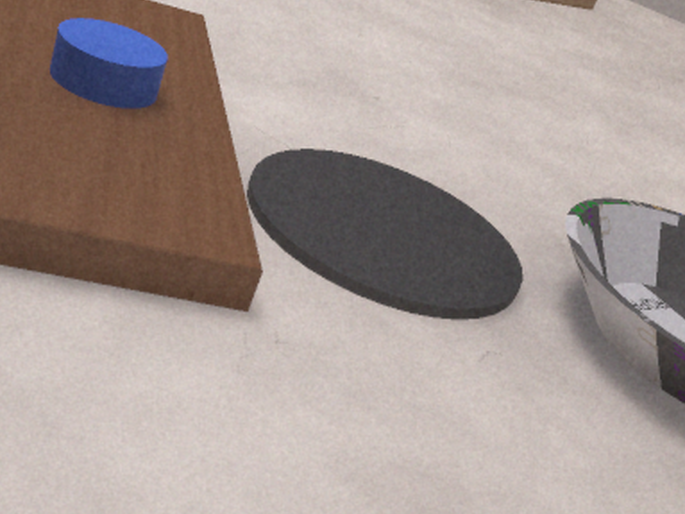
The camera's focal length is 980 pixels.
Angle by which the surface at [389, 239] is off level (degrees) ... 0
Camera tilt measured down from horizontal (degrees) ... 27
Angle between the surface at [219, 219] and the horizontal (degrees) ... 0
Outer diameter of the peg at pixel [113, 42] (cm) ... 3.4
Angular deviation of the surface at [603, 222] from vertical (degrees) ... 42
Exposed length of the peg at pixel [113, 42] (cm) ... 1.4
